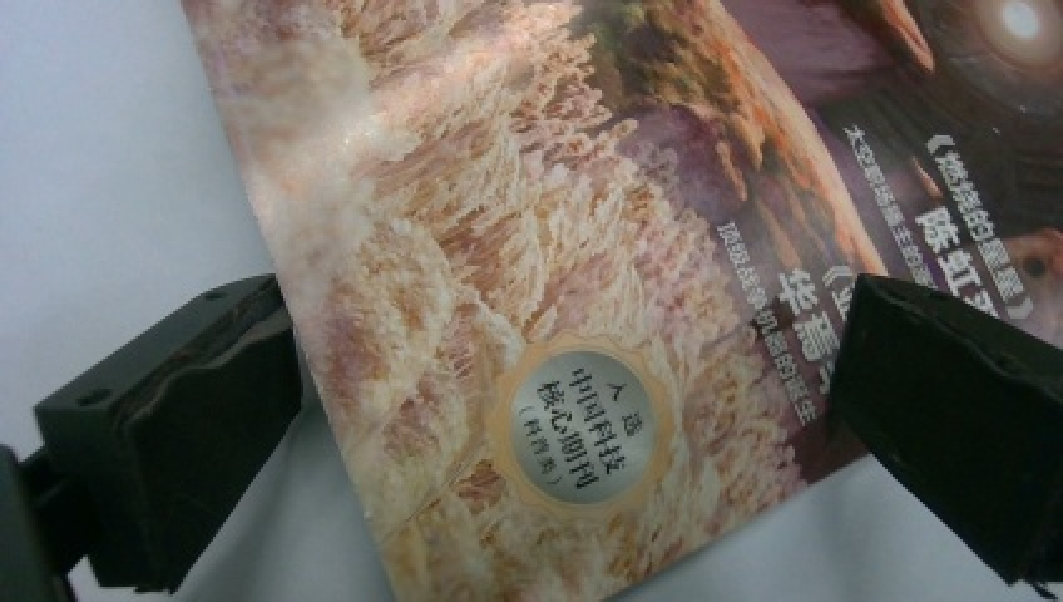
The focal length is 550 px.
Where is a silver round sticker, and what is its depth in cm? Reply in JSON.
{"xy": [585, 425], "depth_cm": 8.5}
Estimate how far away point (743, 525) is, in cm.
8.7
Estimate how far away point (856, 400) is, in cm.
8.5
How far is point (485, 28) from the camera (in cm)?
9.2
